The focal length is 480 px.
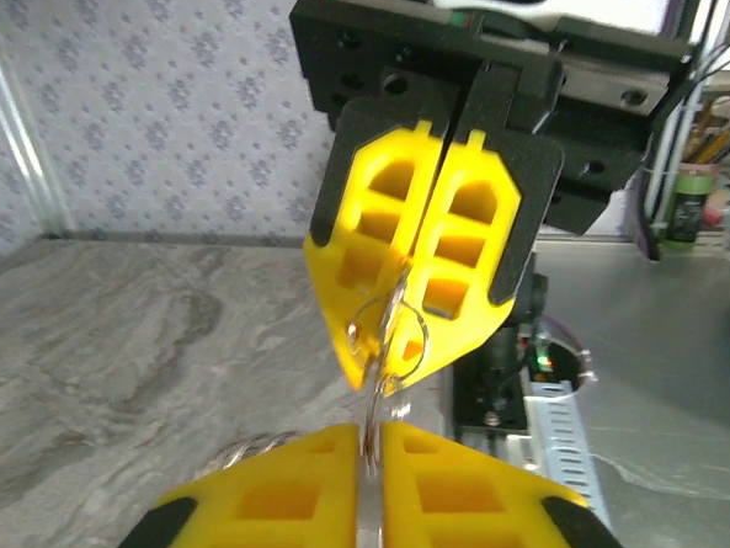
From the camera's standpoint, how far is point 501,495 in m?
0.066

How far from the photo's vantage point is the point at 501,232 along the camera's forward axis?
111mm

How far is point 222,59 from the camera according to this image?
0.719 meters

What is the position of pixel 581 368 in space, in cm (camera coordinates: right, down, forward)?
(22.9, 10.0, 51.2)

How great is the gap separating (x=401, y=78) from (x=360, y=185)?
0.098 feet

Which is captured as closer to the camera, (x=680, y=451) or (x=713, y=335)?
(x=680, y=451)

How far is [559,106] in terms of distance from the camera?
134 millimetres

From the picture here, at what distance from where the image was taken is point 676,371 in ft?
1.659

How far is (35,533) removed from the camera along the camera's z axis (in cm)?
38.2

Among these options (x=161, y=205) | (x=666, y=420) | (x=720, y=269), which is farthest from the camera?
(x=161, y=205)

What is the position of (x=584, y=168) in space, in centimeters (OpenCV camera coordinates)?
(6.4, -3.1, 14.2)

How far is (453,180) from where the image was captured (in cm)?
11.2

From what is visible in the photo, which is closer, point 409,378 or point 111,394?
point 409,378

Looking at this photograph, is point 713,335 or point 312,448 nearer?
point 312,448

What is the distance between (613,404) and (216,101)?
68.4 centimetres

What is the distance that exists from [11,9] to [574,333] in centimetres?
92.9

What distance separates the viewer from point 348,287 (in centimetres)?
11.9

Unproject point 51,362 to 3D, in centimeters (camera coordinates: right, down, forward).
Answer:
(-36.8, 10.4, 55.8)

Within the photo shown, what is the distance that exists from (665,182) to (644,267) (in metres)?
0.124

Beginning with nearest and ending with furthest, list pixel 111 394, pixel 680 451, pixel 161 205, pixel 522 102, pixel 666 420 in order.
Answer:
pixel 522 102 → pixel 680 451 → pixel 666 420 → pixel 111 394 → pixel 161 205

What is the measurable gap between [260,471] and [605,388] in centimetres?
50.0

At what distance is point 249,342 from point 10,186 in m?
0.583

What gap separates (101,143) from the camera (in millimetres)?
820
